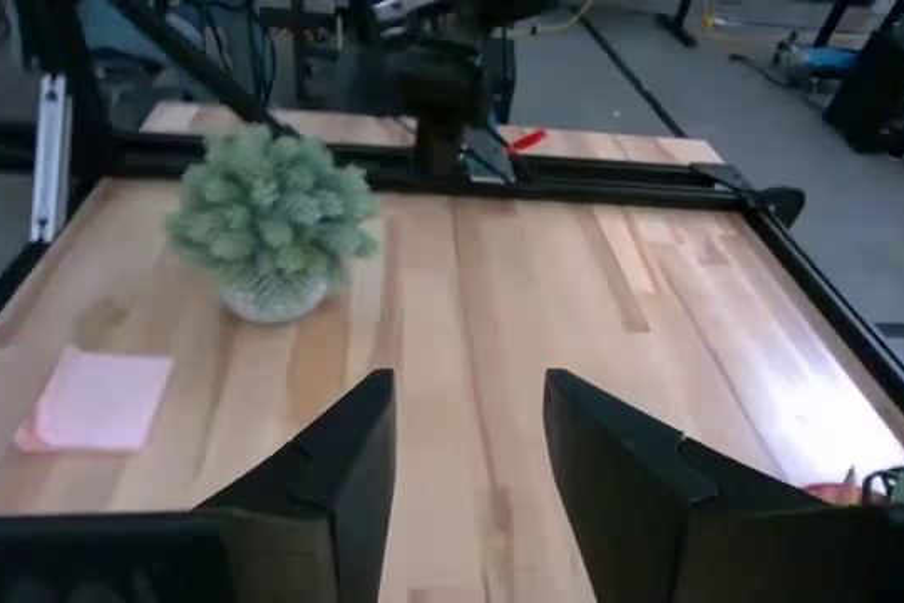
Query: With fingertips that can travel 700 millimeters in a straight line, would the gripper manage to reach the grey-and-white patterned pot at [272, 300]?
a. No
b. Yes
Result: b
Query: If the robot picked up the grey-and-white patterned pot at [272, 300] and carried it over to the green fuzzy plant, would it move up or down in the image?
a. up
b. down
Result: a
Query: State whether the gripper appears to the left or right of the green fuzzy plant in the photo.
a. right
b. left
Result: a
